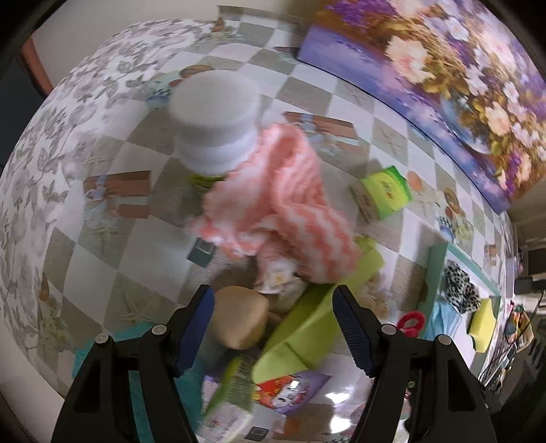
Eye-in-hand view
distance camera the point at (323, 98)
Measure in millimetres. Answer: The point at (323, 98) sits about 232 mm away.
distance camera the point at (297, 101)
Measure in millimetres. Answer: The point at (297, 101) sits about 223 mm away.
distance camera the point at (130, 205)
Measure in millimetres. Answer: The point at (130, 205) sits about 167 mm away.
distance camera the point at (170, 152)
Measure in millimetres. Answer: The point at (170, 152) sits about 183 mm away.
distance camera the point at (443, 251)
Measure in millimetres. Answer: The point at (443, 251) sits about 189 mm away.
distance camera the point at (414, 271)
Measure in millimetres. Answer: The point at (414, 271) sits about 209 mm away.
